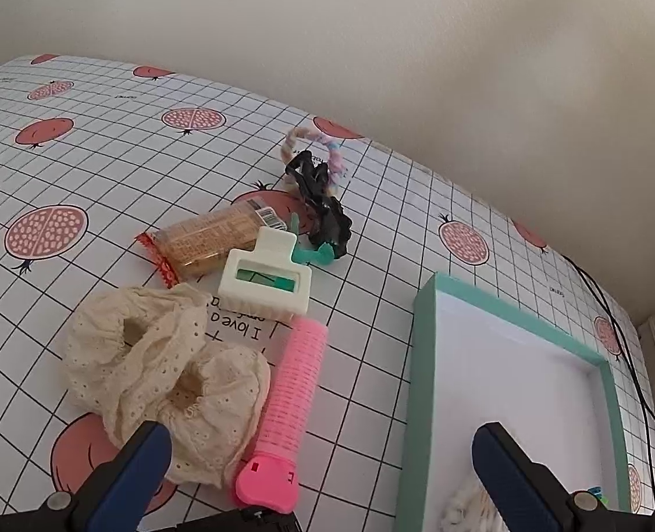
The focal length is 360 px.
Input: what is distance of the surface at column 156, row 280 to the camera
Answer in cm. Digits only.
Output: 20.7
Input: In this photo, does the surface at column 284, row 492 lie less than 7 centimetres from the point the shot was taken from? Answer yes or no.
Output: No
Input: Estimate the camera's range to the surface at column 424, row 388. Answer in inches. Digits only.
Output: 7.5
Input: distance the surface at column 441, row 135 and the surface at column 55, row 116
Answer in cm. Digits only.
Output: 48.5
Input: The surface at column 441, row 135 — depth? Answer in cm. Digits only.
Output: 44.8
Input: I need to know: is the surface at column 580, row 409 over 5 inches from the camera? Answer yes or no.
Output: Yes
